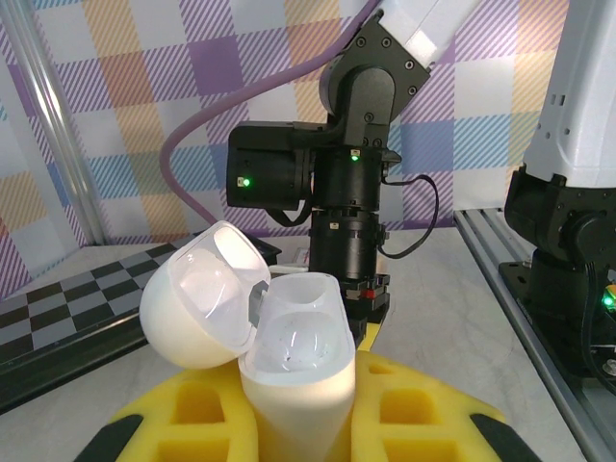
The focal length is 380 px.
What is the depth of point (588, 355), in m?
0.312
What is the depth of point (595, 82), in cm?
28.1
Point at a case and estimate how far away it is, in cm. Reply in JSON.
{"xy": [294, 390], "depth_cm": 5.8}
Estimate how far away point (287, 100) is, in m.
0.664
